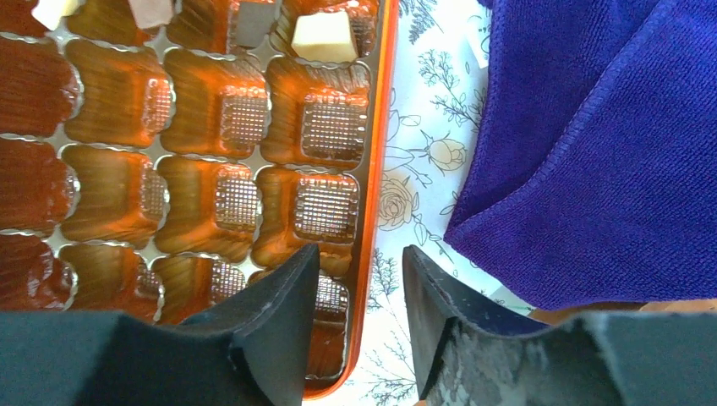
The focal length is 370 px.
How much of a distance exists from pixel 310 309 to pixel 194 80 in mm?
121

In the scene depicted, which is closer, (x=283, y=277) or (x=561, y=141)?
(x=283, y=277)

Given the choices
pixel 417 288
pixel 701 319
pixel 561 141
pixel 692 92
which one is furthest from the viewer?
pixel 561 141

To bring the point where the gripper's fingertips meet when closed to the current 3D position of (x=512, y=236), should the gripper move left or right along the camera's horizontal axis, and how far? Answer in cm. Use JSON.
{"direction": "right", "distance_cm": 6.9}

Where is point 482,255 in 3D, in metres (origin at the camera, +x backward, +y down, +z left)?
(-0.167, 0.022, -0.055)

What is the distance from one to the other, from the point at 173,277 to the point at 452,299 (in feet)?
0.433

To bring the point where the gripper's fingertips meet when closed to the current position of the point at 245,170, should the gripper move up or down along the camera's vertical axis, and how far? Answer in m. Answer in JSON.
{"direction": "up", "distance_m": 0.037}

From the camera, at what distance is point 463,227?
0.561ft

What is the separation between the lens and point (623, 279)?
0.134 meters

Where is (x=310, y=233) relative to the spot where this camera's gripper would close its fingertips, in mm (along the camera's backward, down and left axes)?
(-39, -5, 26)

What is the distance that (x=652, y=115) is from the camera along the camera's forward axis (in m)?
0.133

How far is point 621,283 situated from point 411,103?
0.120 meters

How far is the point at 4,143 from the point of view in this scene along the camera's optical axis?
165 millimetres

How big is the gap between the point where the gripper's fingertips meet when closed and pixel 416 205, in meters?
0.054

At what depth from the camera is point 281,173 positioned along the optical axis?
0.580ft

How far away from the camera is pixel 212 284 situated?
7.26 inches

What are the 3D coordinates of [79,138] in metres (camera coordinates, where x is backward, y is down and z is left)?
(-0.166, -0.032, 0.129)

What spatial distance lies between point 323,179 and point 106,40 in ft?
0.384

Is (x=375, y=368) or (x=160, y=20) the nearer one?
(x=160, y=20)

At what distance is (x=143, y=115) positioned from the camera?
0.187m

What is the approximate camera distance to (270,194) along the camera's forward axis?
17.4 centimetres

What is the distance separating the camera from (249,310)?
80 mm

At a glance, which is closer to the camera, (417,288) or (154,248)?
(417,288)

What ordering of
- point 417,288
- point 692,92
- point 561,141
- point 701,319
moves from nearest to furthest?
point 701,319 → point 417,288 → point 692,92 → point 561,141

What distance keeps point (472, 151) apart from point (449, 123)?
1.8 cm

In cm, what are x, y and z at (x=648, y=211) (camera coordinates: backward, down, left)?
(-13.5, 0.2, -10.7)

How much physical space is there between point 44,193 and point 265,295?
0.165 m
